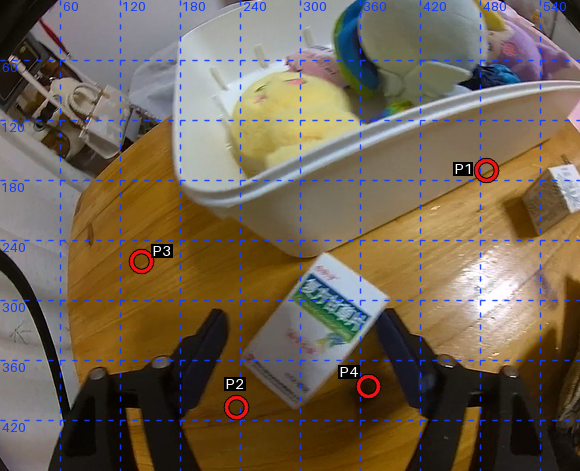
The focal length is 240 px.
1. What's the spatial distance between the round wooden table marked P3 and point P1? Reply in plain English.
The distance of the round wooden table marked P3 from point P1 is about 27.3 cm.
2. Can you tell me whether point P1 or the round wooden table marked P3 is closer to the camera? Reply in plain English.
In the comparison between point P1 and the round wooden table marked P3, the closer to the camera is point P1.
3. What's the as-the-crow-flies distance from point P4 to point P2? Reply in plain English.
The distance separating point P4 and point P2 is roughly 7.8 cm.
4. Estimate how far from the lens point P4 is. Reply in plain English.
From the lens, point P4 is about 10.3 cm away.
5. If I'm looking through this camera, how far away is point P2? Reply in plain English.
The distance from the camera to point P2 is 11.6 cm.
